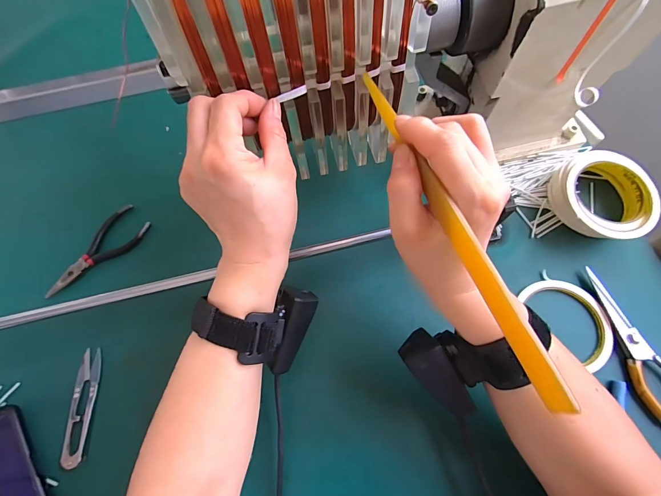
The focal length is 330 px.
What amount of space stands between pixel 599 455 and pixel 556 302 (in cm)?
16.1

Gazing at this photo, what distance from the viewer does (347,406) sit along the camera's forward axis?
1.053 feet

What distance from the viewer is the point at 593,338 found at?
0.325 m

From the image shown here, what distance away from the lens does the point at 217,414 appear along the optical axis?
0.215m

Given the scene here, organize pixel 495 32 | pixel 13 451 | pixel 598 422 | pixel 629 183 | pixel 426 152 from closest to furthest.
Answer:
1. pixel 426 152
2. pixel 598 422
3. pixel 495 32
4. pixel 13 451
5. pixel 629 183

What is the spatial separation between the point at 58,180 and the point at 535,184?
0.712 meters

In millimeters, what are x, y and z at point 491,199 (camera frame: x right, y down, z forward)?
(84, -25, 172)

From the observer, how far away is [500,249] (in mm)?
358

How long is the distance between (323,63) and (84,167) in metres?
0.541

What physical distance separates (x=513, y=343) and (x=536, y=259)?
0.797ft

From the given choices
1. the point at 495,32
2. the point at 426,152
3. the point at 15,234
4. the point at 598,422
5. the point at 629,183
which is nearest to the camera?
the point at 426,152

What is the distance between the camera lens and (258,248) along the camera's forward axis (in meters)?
0.217

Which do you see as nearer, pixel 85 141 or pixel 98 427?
pixel 98 427

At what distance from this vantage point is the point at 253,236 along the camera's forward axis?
0.213m

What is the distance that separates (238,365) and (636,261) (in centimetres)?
42.7

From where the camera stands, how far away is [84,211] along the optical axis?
569 mm

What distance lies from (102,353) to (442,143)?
38.1 centimetres

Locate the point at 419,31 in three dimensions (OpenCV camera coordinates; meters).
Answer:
(0.058, -0.140, 0.212)

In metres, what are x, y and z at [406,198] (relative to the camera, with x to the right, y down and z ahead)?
(0.045, -0.029, 0.191)

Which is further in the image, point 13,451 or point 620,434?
point 13,451

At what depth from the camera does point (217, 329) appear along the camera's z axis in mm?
214

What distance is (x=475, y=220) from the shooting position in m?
0.175
